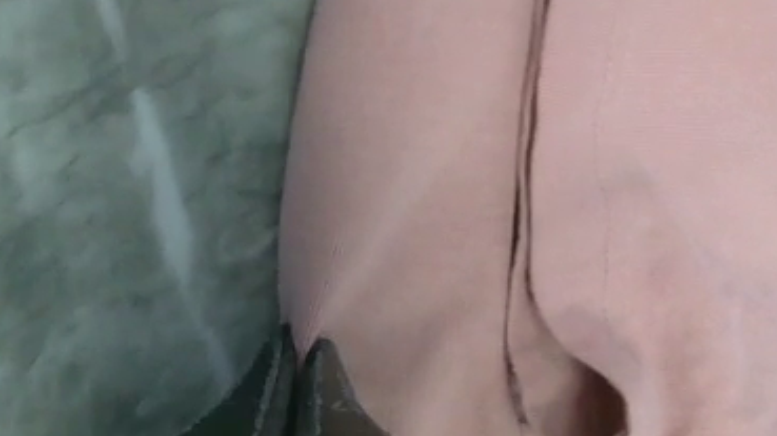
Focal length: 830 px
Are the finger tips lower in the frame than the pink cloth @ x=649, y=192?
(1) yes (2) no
1
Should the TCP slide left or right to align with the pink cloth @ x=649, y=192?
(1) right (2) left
1
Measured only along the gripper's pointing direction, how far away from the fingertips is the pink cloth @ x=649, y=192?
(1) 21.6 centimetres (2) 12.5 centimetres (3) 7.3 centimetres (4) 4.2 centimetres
4
